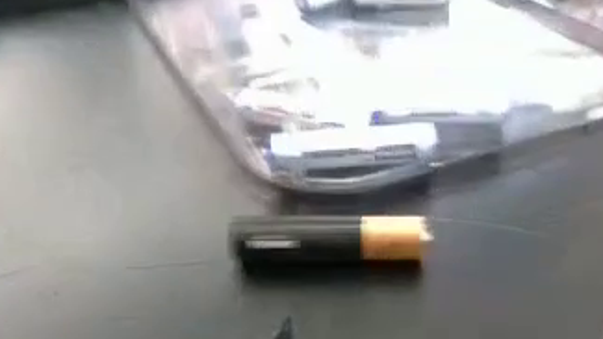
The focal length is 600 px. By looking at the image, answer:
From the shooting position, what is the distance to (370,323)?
11.7cm

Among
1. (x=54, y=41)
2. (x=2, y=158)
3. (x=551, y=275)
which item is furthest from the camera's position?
(x=54, y=41)

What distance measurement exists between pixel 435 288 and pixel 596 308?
3.4cm

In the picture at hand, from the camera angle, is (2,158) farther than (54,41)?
No

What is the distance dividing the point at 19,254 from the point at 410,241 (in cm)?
8.8

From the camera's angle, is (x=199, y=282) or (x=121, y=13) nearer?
(x=199, y=282)

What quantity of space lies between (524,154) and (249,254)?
0.083m

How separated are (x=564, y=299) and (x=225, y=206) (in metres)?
0.083

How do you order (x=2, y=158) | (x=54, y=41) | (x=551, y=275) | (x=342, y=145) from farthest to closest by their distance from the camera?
(x=54, y=41) → (x=2, y=158) → (x=342, y=145) → (x=551, y=275)

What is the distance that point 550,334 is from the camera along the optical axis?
109 millimetres

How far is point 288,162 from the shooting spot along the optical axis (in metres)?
0.146

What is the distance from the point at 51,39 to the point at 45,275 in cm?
13.7

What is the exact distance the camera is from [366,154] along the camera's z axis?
0.478 feet

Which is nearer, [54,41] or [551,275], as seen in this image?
[551,275]

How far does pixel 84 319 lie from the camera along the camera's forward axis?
12.5 cm

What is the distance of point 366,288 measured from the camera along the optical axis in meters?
0.125

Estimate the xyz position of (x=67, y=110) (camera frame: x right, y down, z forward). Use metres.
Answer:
(-0.070, -0.017, 0.200)

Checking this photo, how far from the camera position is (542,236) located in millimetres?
133

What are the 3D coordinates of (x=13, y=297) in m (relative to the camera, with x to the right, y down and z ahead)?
(-0.059, 0.027, 0.132)

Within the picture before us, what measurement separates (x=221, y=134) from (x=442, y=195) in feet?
0.218

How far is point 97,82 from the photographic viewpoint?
0.704 feet

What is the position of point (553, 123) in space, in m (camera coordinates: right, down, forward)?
(0.072, -0.014, 0.166)

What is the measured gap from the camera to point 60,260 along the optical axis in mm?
140
